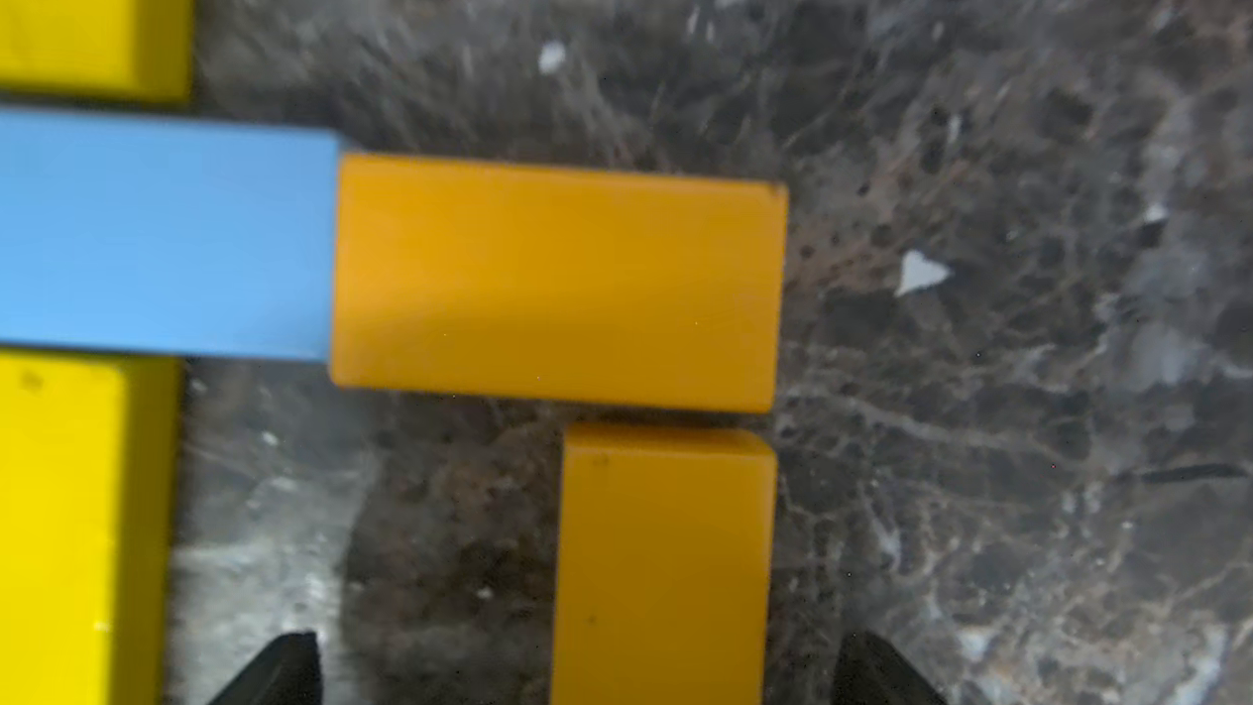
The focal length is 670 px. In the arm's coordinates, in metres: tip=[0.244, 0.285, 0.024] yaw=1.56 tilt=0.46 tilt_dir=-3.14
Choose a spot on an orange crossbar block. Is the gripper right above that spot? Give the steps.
Orange crossbar block: pixel (518, 280)
Where the gripper would land: (576, 659)
Offset right in the picture ≈ -0.009 m
Offset up in the picture ≈ 0.050 m
Picture right, in the arm's axes = (cos(yaw), sin(yaw)) = (cos(1.56), sin(1.56)) = (0.011, 1.000)
Picture up, in the arm's axes = (-sin(yaw), cos(yaw)) = (-1.000, 0.011)
Move = offset right × picture right + offset up × picture up = -0.009 × (0.011, 1.000) + 0.050 × (-1.000, 0.011) = (-0.050, -0.008) m
New position = tip + move = (0.244, 0.285) + (-0.050, -0.008) = (0.194, 0.277) m
Length of the move = √((-0.050)² + (-0.008)²) = 0.051 m
Lined up (within 0.02 m)? 0.051 ≥ 0.02, so no
